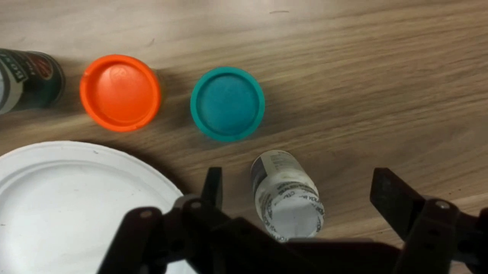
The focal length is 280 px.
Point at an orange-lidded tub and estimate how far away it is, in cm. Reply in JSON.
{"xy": [121, 93], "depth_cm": 18.7}
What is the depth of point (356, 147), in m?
0.258
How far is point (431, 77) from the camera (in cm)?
24.5
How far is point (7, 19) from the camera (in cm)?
22.1
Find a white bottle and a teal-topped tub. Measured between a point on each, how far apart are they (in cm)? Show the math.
White bottle: at (288, 193), depth: about 17.6 cm
Teal-topped tub: at (227, 104), depth: about 19.5 cm
Difference across the image: about 7.1 cm
Depth difference = 19.5 - 17.6 = 1.9 cm
Distance = sqrt(difference across the image^2 + depth difference^2) = sqrt(7.1^2 + 1.9^2) = 7.3 cm
